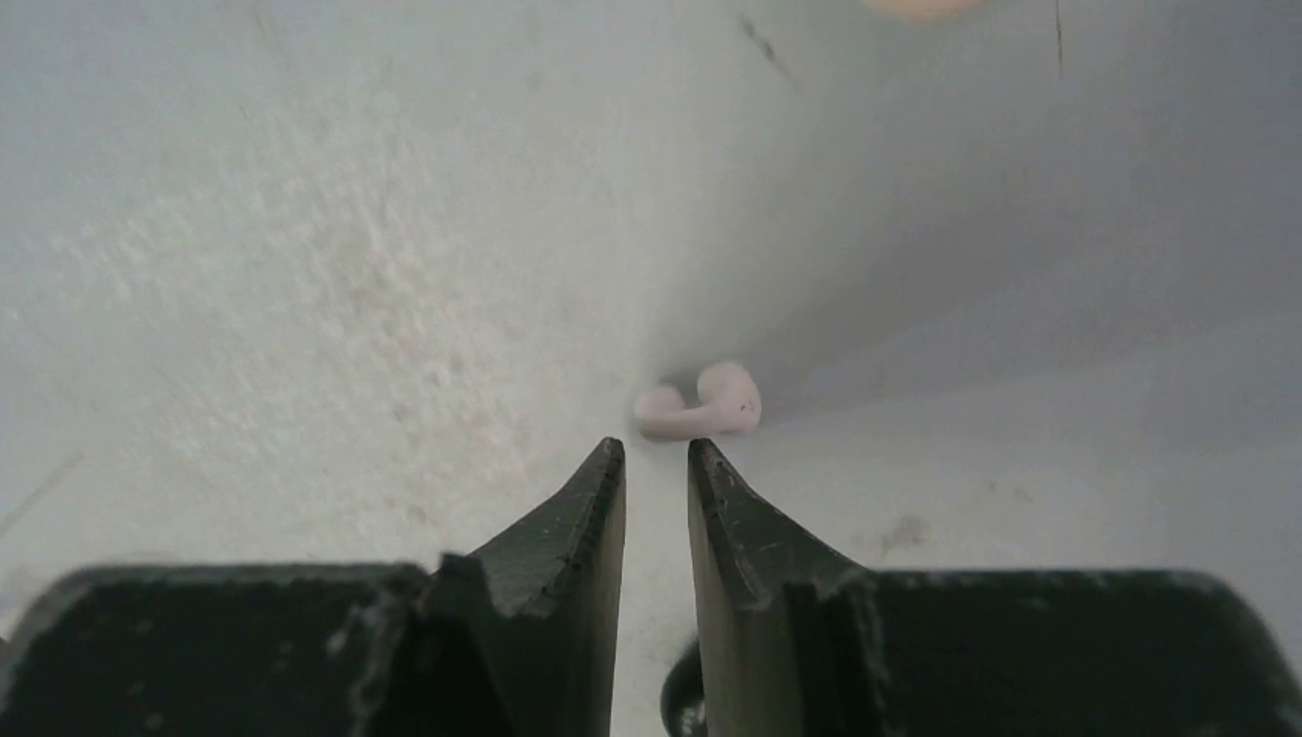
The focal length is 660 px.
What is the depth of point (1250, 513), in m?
0.17
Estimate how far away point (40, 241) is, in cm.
13.9
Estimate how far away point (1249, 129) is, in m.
0.12
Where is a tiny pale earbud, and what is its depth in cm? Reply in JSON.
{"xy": [671, 421], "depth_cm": 15.2}
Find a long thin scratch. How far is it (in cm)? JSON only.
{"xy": [74, 459], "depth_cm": 16.7}
